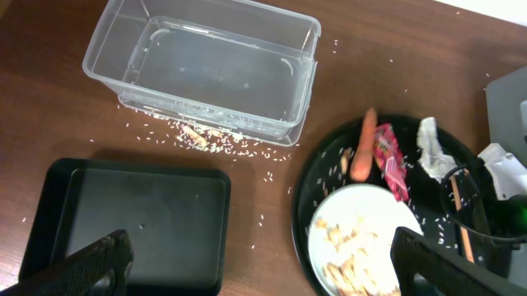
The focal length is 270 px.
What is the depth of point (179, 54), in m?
0.487
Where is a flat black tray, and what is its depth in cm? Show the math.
Pixel: (123, 215)
Edges: (34, 221), (225, 236)
Span in pixels = sqrt((225 - 34)^2 + (236 - 221)^2) = 192 px
Actual span ≈ 26.8 cm
Distance from the camera = focal length * actual span / span in pixels = 270 * 26.8 / 192 = 37.7 cm
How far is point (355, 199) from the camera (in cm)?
44.3
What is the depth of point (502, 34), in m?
0.569
